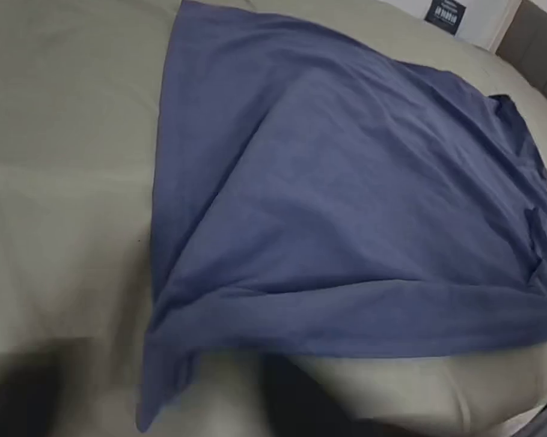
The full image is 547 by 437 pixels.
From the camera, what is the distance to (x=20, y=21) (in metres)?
0.240

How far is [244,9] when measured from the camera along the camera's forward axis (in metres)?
0.357

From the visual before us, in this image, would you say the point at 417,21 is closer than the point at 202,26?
No

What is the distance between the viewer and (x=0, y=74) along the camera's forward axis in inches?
7.85

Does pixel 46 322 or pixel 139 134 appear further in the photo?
pixel 139 134

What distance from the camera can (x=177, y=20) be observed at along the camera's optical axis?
302 mm

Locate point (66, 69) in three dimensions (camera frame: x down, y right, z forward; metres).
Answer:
(-0.125, -0.164, 0.225)

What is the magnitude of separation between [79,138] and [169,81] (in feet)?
0.304

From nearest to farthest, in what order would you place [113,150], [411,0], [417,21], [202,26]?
[113,150]
[202,26]
[417,21]
[411,0]

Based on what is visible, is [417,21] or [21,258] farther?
[417,21]

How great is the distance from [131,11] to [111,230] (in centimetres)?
26.7

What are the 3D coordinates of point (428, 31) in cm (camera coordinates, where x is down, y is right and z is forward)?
(-35.3, 33.8, 59.5)

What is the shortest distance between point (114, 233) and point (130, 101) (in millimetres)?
113

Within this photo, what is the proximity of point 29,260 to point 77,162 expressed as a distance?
0.236 feet

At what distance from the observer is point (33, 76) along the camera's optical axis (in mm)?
210

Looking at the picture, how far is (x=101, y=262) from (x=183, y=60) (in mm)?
197

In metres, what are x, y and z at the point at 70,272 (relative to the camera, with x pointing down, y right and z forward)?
(0.031, -0.104, 0.155)

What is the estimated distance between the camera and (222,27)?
31.7 cm

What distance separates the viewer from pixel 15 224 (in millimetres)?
154

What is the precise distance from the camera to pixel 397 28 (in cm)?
52.3

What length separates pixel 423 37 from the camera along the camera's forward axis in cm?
55.0

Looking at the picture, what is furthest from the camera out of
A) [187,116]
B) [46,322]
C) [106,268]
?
[187,116]

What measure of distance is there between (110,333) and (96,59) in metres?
0.228
